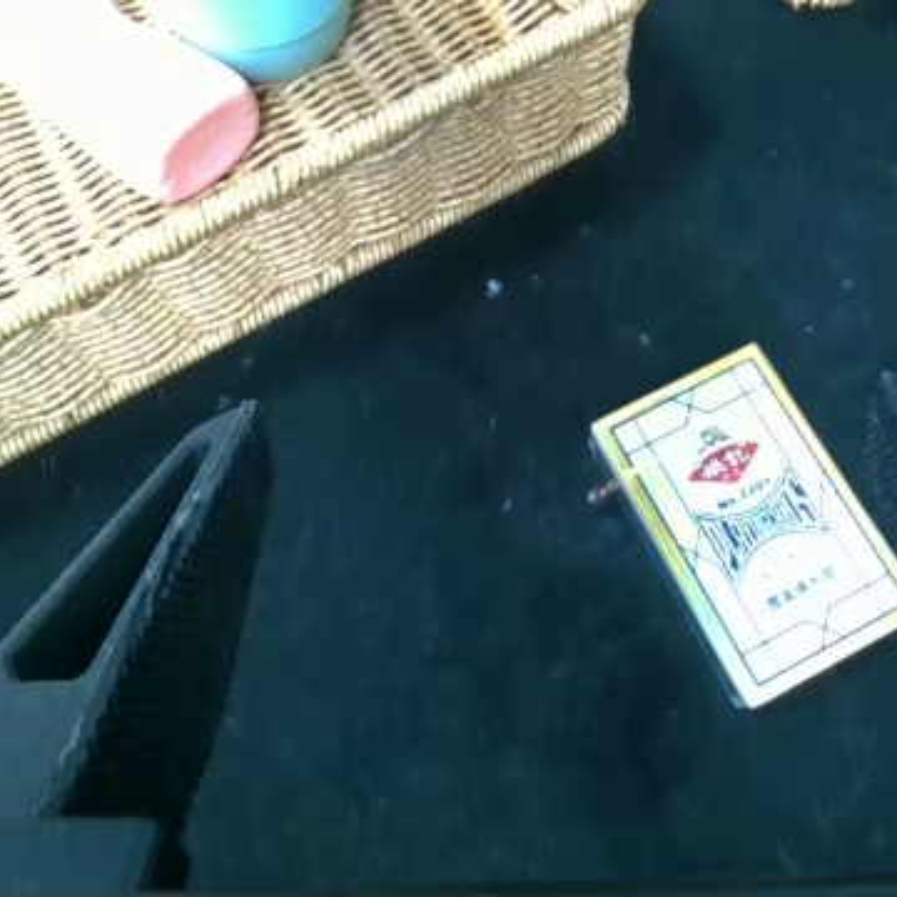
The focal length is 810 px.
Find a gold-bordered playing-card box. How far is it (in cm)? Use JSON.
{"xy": [793, 581], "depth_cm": 23.9}
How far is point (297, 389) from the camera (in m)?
0.280
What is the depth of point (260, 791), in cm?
24.2
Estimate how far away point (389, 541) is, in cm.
26.4
